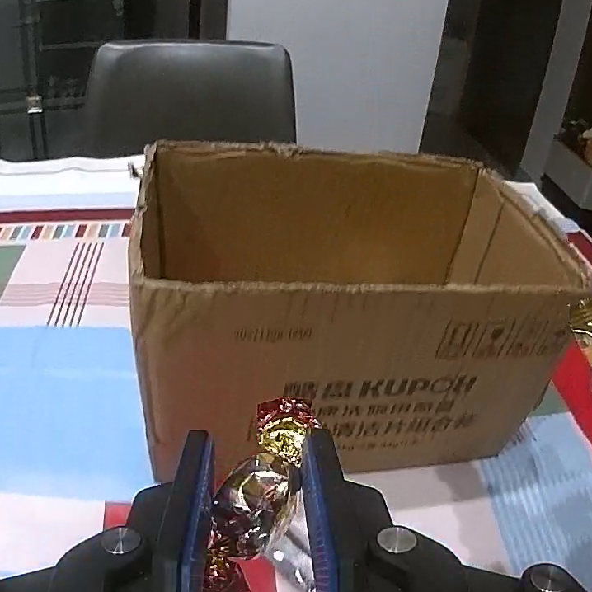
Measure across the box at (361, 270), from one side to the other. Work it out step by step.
Real span ≈ 19.9 cm
Edges: (358, 155), (368, 470)
Apparent span = √((368 − 358)² + (470 − 155)²) = 315 px
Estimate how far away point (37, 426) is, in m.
0.311
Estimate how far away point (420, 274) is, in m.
0.380
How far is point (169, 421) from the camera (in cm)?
24.4
